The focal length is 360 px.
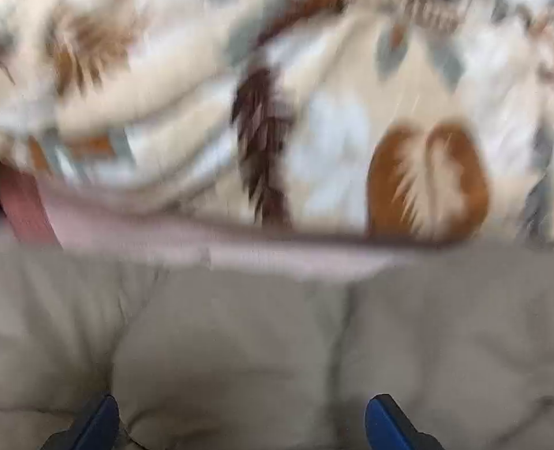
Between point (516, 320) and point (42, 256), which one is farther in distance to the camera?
point (42, 256)

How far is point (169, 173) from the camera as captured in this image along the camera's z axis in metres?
0.282

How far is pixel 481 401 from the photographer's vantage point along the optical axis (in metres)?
0.107

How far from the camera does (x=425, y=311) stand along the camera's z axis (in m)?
0.140

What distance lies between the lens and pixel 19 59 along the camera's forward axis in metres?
0.245

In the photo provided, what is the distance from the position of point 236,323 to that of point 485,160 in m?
0.260

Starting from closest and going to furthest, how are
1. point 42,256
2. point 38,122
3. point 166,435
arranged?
point 166,435
point 42,256
point 38,122

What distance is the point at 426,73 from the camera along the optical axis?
279 millimetres

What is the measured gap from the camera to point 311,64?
0.913 feet

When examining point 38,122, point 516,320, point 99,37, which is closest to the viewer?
point 516,320

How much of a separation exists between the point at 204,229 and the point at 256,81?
0.148m

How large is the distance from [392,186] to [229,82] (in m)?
0.158

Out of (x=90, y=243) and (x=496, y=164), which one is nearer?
(x=496, y=164)

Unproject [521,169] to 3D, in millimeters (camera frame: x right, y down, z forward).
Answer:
(214, -61, 258)

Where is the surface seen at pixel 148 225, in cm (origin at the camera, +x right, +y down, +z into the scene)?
(-12.8, -0.3, 34.0)

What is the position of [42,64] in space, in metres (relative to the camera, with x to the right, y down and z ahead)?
(-0.201, -0.160, 0.248)

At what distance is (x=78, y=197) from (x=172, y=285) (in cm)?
20.6

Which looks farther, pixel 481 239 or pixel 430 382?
pixel 481 239

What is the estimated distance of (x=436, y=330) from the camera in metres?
0.131

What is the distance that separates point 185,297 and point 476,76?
0.315 meters

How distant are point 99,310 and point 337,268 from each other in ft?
0.748

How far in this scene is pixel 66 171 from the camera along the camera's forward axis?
260 mm

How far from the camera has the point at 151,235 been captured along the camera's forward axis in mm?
344
